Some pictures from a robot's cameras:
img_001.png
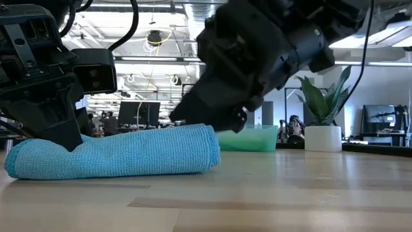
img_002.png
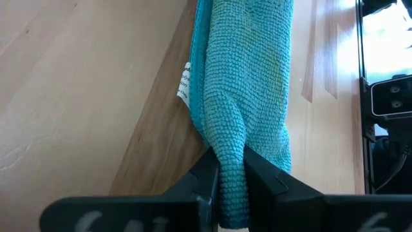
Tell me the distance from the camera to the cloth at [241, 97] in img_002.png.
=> Roughly 10.7 centimetres.
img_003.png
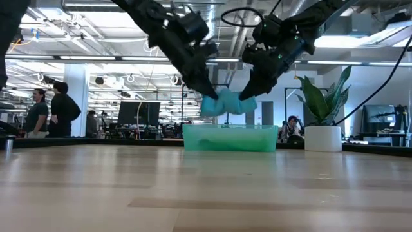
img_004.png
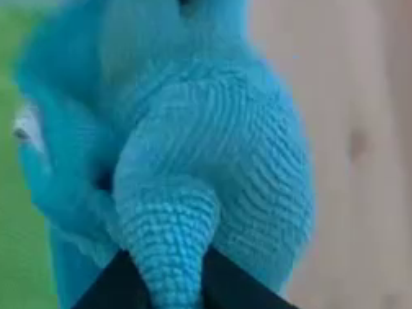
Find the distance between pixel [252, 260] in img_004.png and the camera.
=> Roughly 10.7 centimetres.
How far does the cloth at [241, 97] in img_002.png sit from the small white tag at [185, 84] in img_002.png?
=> Roughly 3.0 centimetres.
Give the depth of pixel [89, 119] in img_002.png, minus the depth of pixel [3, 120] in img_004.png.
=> -12.9 centimetres.
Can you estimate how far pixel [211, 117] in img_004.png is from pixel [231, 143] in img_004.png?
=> Roughly 0.6 centimetres.
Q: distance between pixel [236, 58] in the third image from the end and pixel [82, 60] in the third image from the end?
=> Roughly 7.2 centimetres.
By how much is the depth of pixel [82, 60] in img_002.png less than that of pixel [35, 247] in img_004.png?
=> 10.8 centimetres.
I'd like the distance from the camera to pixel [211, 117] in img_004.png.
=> Roughly 10.2 centimetres.
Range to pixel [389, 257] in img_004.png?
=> Roughly 25.1 centimetres.
